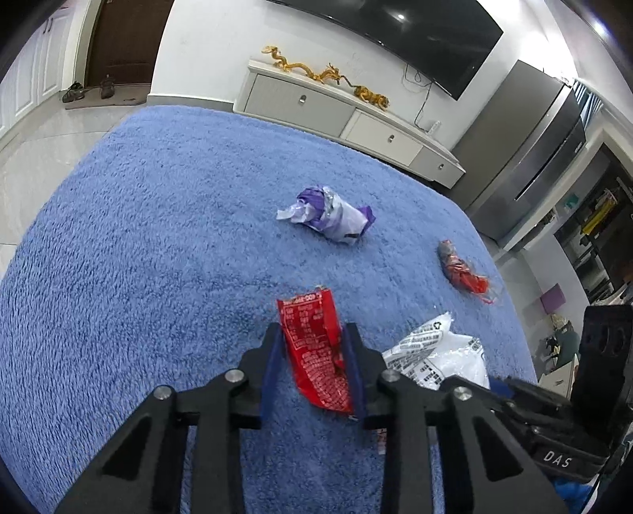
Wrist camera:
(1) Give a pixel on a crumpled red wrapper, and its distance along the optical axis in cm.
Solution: column 461, row 272, 22.5cm
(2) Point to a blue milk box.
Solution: Blue milk box not found
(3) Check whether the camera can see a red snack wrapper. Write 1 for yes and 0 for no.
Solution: 1
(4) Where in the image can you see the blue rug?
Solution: column 158, row 245
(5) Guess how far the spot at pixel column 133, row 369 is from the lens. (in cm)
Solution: 8.7cm
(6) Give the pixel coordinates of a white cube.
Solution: Not in view
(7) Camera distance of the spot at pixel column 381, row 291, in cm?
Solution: 18.5cm
